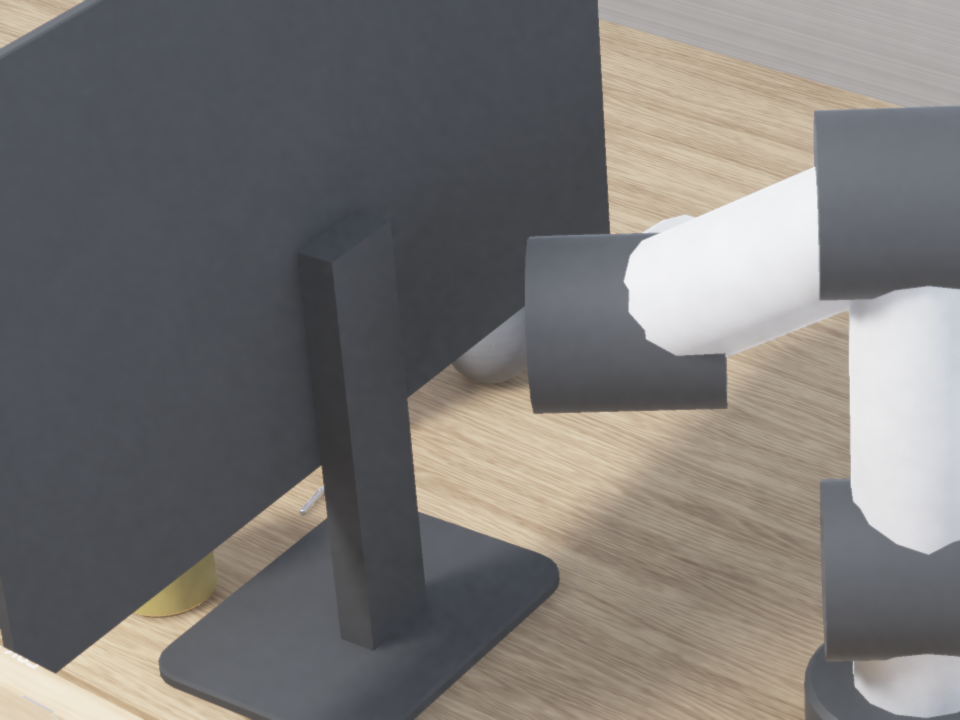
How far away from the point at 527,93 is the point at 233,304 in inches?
11.31

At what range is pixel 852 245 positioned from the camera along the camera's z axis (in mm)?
1599

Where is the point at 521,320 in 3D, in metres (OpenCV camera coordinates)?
(0.028, -0.027, 2.115)

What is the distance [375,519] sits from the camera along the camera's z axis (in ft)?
6.03

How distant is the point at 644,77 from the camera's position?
2.54 meters

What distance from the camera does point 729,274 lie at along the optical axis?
1673mm

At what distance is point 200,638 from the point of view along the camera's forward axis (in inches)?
74.70

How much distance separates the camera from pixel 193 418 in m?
1.71

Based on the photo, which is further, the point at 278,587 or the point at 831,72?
the point at 831,72

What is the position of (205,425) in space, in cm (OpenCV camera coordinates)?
(-15.2, 3.6, 172.1)

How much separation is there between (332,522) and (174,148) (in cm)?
30.1

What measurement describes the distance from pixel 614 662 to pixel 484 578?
11.3 cm

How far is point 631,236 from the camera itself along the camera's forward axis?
1.75 metres

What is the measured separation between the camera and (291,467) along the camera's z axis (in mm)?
1800

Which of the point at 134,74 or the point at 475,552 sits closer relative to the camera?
the point at 134,74

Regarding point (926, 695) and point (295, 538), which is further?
point (295, 538)

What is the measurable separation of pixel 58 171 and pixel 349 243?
0.24 m

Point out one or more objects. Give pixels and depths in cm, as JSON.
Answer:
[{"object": "monitor", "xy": [272, 321], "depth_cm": 174.8}]
